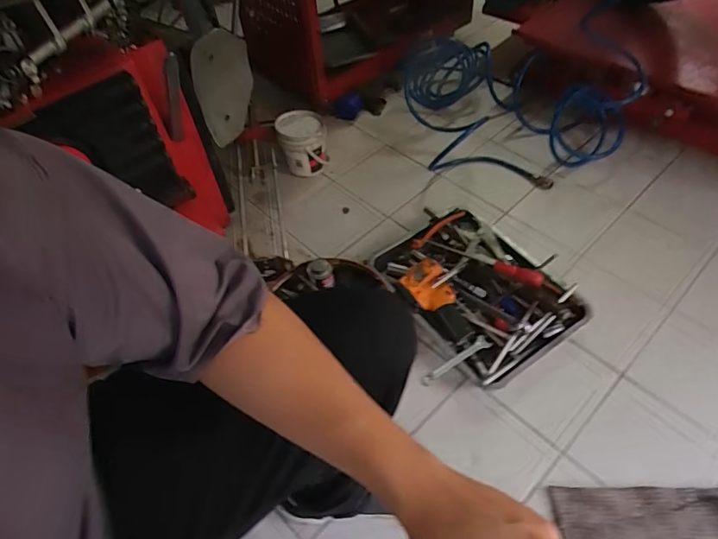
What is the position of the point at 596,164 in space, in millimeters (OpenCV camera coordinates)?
(589, -260, 1198)

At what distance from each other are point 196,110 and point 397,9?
1034 mm

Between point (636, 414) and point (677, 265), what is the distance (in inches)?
14.86

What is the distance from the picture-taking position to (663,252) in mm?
1044

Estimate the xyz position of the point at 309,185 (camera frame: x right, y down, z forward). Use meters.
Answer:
(-0.127, -0.215, 1.238)

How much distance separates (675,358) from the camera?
89.6 cm

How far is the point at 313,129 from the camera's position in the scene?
1.149 meters

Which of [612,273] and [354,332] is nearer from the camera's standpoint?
[354,332]

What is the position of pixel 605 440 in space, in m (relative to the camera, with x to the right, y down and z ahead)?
(0.412, 0.285, 0.808)

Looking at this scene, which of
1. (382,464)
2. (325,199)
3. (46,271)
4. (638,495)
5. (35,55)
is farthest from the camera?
(325,199)

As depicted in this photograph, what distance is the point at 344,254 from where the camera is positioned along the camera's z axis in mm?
1093

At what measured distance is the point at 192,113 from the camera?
891 mm

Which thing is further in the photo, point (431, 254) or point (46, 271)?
point (431, 254)

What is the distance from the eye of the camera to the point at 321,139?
3.717ft

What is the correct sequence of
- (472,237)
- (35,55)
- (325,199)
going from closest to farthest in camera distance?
(35,55)
(472,237)
(325,199)

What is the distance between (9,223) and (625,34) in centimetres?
141.2

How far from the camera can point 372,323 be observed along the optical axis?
1.594 feet

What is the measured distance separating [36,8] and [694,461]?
3.585 ft

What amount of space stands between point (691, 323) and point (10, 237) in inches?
42.86

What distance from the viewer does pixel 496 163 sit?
122.0 centimetres

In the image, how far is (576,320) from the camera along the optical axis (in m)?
0.900

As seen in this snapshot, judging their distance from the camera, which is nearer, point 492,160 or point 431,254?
point 431,254

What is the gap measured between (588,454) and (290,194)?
867 mm
